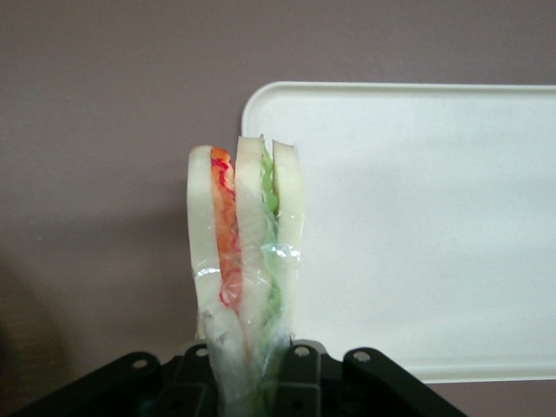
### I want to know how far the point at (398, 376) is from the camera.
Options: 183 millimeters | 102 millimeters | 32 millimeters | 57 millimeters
102 millimeters

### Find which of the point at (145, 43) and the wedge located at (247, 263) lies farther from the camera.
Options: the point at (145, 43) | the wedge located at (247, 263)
the point at (145, 43)

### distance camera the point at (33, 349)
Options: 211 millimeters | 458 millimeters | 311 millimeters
311 millimeters

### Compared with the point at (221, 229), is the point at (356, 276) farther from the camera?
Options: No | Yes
Yes

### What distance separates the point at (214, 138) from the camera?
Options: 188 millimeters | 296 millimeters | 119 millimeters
296 millimeters

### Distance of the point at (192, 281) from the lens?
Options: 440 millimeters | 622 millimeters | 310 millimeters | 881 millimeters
310 millimeters

